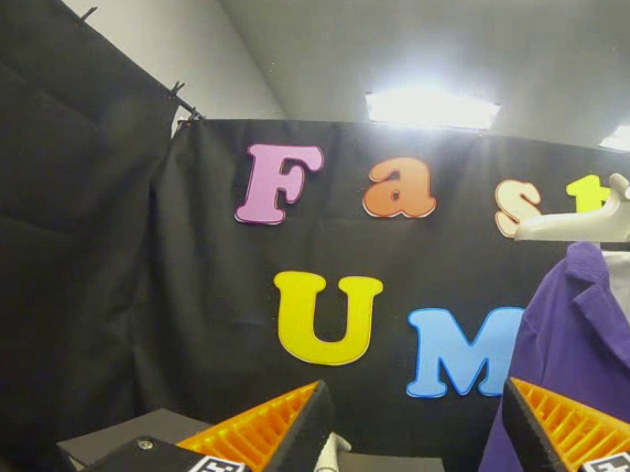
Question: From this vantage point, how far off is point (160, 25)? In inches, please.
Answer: ~49 in.

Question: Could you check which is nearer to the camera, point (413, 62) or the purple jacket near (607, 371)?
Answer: The purple jacket near (607, 371).

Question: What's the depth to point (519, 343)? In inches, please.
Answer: ~17 in.

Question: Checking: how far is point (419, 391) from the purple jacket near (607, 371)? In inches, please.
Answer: ~25 in.

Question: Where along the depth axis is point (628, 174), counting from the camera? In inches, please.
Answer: ~38 in.

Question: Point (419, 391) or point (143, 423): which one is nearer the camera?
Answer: Point (143, 423).

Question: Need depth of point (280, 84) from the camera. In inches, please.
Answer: ~105 in.

